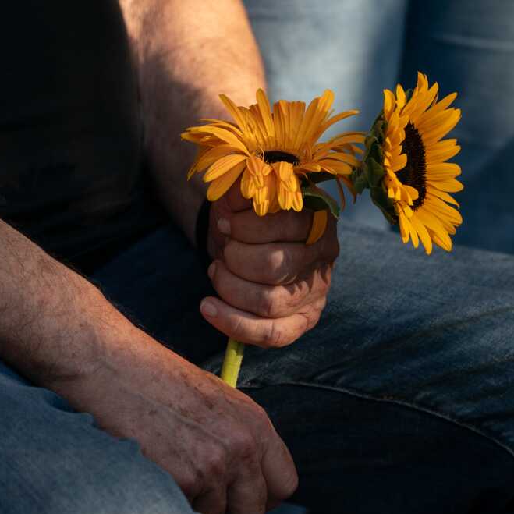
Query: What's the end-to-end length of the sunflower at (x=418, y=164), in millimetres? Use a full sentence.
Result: At full length, the sunflower at (x=418, y=164) measures close to 110 millimeters.
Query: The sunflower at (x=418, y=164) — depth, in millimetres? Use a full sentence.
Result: The distance between the camera and the sunflower at (x=418, y=164) comes out to 865 millimeters.
